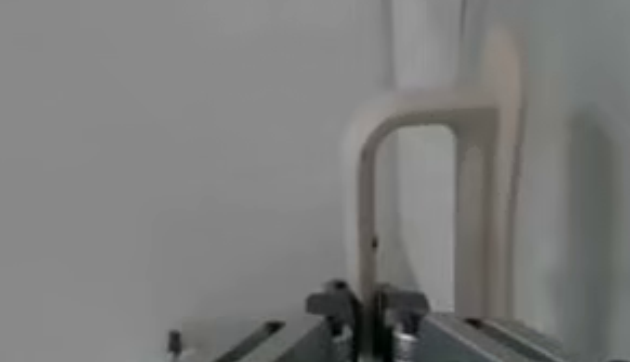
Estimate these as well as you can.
Query: Is the spot at pixel column 72, row 35 set back farther from the camera than the spot at pixel column 466, row 31?
(a) No (b) Yes
Result: (b)
Query: Which of the spot at pixel column 167, row 48 and the spot at pixel column 252, row 321 is at the front, depth-wise?
(a) the spot at pixel column 167, row 48 (b) the spot at pixel column 252, row 321
Result: (a)
Query: What's the range from the camera to the spot at pixel column 143, row 256?
(a) 0.66 metres (b) 0.32 metres
Result: (a)
Query: Need depth of the spot at pixel column 418, row 185 from the camera.
(a) 0.29 metres (b) 0.55 metres (c) 0.15 metres
Result: (b)
Query: Is the spot at pixel column 68, row 298 nearer than 0.32 metres to the camera or not?
(a) Yes (b) No
Result: (b)
Query: Find the real distance, not the image one, between the spot at pixel column 418, row 185 and the spot at pixel column 252, row 321.
(a) 0.24 metres (b) 0.06 metres (c) 0.12 metres
Result: (a)
